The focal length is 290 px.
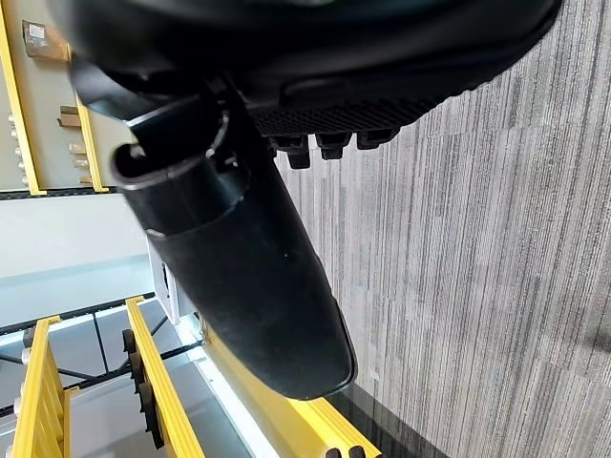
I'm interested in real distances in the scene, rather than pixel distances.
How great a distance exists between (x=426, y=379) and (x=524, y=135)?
663mm

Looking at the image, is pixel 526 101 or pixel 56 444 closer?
pixel 526 101

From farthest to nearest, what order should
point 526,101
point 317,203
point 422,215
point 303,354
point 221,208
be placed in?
point 317,203 → point 422,215 → point 526,101 → point 303,354 → point 221,208

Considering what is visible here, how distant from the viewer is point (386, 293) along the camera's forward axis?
0.892 m

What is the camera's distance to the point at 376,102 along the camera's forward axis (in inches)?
2.73

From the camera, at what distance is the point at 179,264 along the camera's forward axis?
0.068 meters

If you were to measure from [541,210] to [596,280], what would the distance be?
0.148m

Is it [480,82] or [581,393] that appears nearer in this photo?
[480,82]

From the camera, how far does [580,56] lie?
0.472 metres

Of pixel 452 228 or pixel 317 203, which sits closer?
pixel 452 228

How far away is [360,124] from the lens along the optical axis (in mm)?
81

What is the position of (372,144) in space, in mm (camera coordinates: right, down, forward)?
(31, -42, 131)

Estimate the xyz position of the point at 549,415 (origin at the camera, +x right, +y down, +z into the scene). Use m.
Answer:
(0.508, 0.371, 0.596)

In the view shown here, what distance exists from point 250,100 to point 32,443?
4.814 ft

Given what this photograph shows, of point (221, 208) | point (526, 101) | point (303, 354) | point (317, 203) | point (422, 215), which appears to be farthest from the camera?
point (317, 203)

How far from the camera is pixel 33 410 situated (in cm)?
110.5

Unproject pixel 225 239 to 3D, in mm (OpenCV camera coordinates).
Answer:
(-18, 0, 65)

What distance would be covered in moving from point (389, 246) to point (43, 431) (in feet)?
4.970

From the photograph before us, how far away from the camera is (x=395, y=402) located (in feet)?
3.039

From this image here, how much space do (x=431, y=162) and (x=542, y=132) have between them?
0.221 metres

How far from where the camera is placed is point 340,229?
1.010 m

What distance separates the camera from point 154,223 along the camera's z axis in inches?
2.43

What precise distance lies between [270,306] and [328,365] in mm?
32
